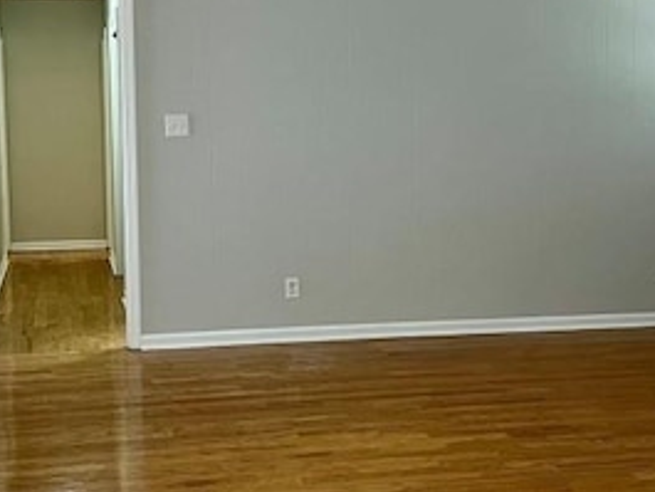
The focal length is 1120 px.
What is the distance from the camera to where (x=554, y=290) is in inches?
261

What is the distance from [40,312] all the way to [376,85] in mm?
2720

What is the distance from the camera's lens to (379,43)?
6.24 meters

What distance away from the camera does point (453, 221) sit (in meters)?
6.46

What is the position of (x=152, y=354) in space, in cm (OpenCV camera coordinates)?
(-94, 58, 603)

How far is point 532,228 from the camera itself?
6564 mm

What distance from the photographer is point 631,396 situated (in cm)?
511

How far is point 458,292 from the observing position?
6.52 meters

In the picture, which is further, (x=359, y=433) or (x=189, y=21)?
(x=189, y=21)

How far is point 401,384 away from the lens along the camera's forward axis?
537cm

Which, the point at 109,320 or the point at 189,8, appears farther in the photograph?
the point at 109,320

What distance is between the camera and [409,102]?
6.31 meters

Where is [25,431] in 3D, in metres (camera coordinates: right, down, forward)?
(-1.23, 0.76, 4.65)

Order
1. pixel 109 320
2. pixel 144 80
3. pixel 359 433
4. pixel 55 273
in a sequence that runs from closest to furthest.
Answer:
pixel 359 433
pixel 144 80
pixel 109 320
pixel 55 273

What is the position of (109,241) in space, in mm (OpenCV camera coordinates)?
(-1885, -45, 9796)

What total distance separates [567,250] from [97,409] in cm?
300

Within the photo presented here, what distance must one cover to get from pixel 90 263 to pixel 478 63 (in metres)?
4.48

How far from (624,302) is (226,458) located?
331 centimetres

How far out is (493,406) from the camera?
4966 mm

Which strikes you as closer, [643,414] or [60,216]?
[643,414]

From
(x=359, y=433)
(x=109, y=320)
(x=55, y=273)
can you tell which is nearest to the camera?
(x=359, y=433)

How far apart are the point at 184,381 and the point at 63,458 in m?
1.21

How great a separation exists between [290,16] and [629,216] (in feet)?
7.68
